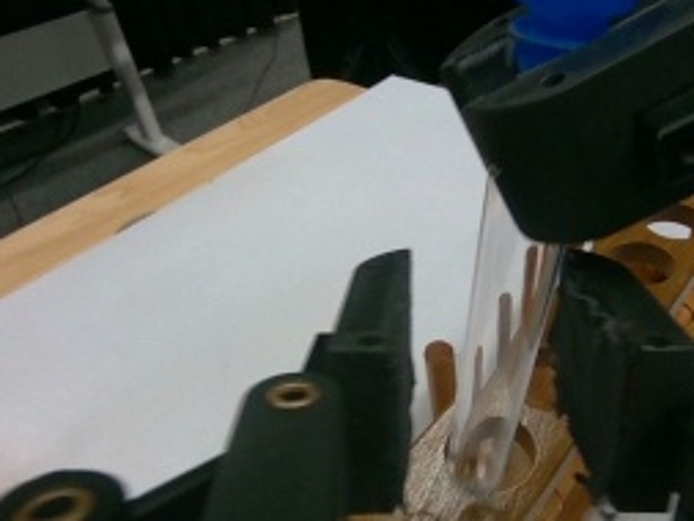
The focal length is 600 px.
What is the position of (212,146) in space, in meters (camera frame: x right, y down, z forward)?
(-0.110, -0.095, 0.524)

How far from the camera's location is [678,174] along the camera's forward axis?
71 mm

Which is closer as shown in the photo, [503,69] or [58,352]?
[503,69]

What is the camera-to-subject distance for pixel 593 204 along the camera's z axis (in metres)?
0.08

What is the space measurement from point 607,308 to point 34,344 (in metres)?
0.33

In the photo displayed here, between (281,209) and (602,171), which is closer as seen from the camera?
(602,171)

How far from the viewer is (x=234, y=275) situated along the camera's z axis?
356 mm

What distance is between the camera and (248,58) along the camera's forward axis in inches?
91.03

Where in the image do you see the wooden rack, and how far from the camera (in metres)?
(495,497), 0.138 metres

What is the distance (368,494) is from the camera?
0.08 m

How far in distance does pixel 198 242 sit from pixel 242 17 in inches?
89.32

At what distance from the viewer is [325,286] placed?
33.7 centimetres

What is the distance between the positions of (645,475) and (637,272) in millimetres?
143

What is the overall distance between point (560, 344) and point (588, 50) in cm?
4.5

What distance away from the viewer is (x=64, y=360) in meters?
0.32

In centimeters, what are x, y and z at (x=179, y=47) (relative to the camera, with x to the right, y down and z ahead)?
(-59.8, -77.5, 230.4)

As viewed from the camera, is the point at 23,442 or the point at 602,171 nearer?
the point at 602,171

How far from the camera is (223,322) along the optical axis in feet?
1.07
